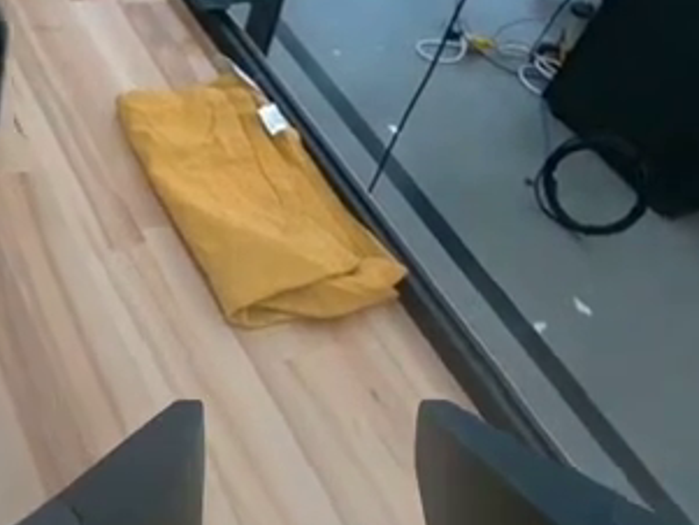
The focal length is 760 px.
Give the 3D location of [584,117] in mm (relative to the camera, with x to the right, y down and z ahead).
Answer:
(734, -460, 2529)

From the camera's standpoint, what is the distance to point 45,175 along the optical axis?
1.645 feet

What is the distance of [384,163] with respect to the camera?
212.6cm

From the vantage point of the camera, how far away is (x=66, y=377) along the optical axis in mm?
406

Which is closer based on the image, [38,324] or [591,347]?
[38,324]

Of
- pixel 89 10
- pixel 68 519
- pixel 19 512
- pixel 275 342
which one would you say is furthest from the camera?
pixel 89 10

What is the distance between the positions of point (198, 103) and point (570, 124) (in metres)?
2.169

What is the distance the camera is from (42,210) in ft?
1.575

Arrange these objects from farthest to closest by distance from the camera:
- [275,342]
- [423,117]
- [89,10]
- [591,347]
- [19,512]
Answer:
[423,117], [591,347], [89,10], [275,342], [19,512]

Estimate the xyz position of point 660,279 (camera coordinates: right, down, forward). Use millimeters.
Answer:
(856, 52, 2220)

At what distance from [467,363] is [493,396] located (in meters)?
0.027

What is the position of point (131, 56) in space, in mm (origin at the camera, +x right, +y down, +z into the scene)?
(-185, -174, 623)

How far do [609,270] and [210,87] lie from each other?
69.47 inches

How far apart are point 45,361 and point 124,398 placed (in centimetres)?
5.0

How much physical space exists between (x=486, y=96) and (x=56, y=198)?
222.5 centimetres

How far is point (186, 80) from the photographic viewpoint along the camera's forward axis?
62.8 cm

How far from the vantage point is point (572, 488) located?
7.8 centimetres

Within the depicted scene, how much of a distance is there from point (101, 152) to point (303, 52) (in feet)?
6.310

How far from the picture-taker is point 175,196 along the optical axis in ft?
1.679

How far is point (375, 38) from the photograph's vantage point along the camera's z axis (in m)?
2.573

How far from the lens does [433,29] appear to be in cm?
276.2

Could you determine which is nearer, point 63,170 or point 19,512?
point 19,512

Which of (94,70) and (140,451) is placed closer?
(140,451)
